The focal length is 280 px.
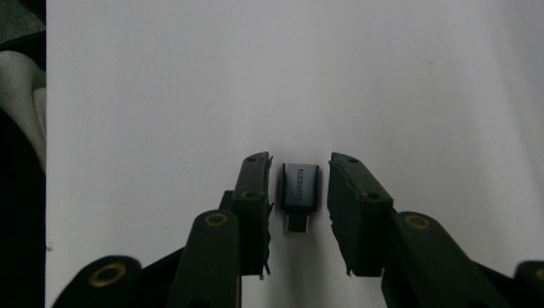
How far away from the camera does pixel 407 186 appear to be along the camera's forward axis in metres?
0.113

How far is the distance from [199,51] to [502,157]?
0.447 feet

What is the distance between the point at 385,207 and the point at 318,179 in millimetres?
48

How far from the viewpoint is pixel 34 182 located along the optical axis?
176 mm

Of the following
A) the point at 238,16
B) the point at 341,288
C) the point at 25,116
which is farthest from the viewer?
the point at 25,116

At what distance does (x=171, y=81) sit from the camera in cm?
12.6

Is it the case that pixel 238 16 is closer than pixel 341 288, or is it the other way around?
pixel 341 288

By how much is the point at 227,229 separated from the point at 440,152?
0.316 feet

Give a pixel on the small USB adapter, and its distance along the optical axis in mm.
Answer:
[298, 185], 109 mm

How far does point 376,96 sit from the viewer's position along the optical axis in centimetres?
11.9

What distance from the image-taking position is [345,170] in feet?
0.271

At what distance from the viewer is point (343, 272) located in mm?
109

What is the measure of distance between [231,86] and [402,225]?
9.0cm

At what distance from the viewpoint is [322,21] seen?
127 mm

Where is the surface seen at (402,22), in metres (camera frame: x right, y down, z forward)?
(0.059, -0.059, 0.124)

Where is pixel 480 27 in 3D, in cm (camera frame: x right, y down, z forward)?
(9.2, -5.6, 12.2)

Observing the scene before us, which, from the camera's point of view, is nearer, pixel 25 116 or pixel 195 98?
pixel 195 98

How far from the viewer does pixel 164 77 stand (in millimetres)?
127
